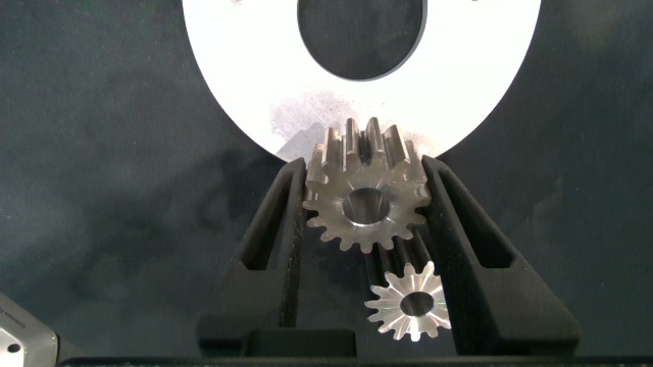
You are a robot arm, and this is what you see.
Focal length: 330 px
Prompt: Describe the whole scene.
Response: Two black gripper fingers hold a silver toothed gear over a dark surface. A smaller silver gear sits near the right finger, and a white round plate with a hole in it is at the top. Part of a light-coloured metal piece shows at the lower left.

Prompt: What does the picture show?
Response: A black robot gripper holds a metal gear above a dark surface, with another gear and a white ring-shaped plate nearby.

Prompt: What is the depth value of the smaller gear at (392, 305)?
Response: 15.0 centimeters

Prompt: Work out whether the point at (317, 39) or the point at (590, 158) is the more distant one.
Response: the point at (590, 158)

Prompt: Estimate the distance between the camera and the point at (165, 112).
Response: 14.7 centimeters

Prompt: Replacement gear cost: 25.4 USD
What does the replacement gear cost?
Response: The replacement gear costs 25.4 USD.

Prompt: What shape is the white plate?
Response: Round, with a round hole

